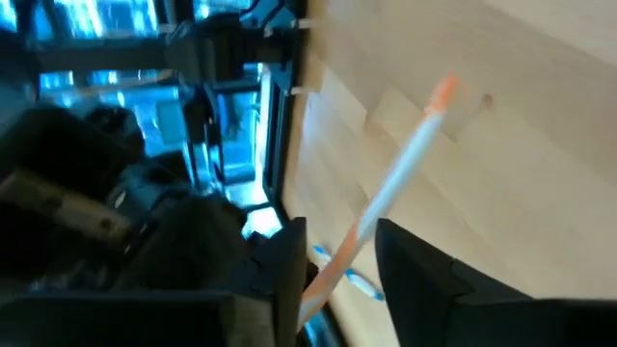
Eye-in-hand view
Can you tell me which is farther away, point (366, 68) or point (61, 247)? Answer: point (366, 68)
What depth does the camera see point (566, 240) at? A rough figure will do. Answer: 19 cm
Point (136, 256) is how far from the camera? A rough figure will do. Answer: 13 cm
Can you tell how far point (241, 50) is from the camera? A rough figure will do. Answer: 45 cm
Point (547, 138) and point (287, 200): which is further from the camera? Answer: point (287, 200)
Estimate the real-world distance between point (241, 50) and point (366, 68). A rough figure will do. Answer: 21 cm
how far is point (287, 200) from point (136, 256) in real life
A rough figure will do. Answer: 56 cm
